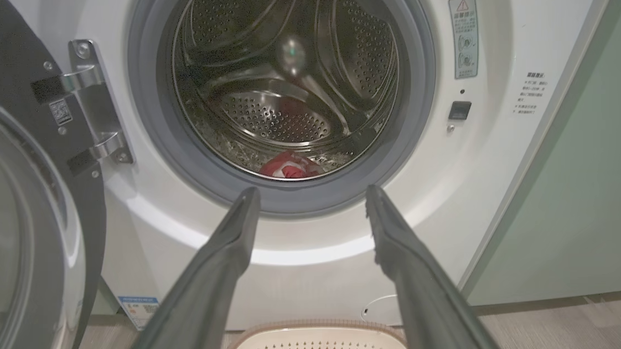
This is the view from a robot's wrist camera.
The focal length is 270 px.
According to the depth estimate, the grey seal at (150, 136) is 323 millimetres from the camera.
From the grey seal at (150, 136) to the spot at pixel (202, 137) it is 69 millimetres.
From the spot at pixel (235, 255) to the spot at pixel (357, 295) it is 467 millimetres.
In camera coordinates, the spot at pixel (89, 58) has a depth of 270 millimetres.
